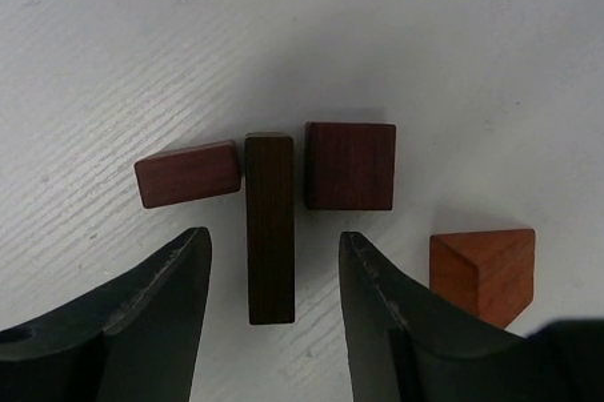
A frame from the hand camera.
To place the square block at column 350, row 164 at the orange wedge, which direction across the image would it travel, left or right?
right
Would driving the gripper straight ahead bring it within 2 in of the red block at column 186, row 176? True or false?
true
In the photo, is the orange wedge further right or further left than the dark bar?
right
